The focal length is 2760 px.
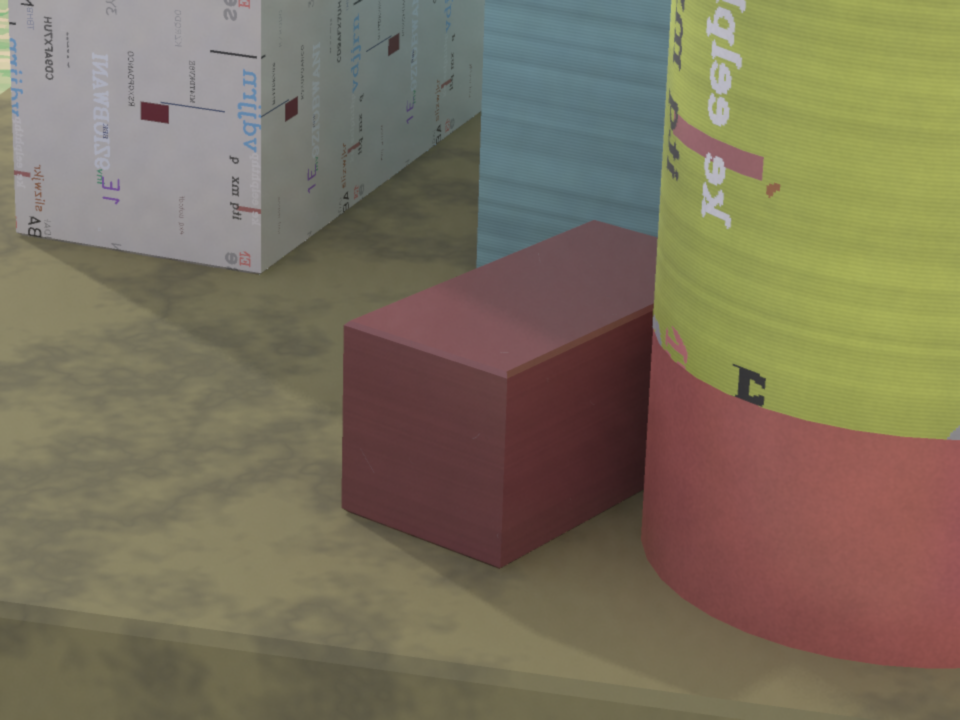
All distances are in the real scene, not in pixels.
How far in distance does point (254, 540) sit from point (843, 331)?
0.114 metres

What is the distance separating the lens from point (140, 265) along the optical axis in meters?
0.600

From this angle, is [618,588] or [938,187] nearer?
[938,187]

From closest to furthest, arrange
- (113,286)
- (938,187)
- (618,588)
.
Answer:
(938,187)
(618,588)
(113,286)

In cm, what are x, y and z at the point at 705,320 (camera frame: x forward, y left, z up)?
(44.0, -3.6, 0.6)

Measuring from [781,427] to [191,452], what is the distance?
12.6cm

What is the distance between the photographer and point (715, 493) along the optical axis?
0.447m

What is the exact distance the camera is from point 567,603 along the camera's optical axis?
1.501 feet

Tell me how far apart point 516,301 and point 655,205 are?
9.1 centimetres

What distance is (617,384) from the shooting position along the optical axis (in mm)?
482

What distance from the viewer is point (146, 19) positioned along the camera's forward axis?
0.584 metres

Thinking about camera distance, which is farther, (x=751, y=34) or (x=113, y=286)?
(x=113, y=286)

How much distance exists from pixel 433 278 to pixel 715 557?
0.535 ft

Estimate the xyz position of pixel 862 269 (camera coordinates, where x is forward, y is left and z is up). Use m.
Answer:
(0.418, -0.058, 0.014)

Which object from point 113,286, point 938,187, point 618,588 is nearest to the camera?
point 938,187

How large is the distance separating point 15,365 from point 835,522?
0.613ft

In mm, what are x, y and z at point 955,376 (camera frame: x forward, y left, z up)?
(421, -73, -3)

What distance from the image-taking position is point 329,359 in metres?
0.553

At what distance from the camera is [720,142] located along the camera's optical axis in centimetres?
42.8

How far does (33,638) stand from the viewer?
451mm

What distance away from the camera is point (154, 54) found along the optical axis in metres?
0.586

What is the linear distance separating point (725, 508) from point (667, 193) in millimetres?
52

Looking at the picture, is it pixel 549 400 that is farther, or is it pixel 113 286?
pixel 113 286
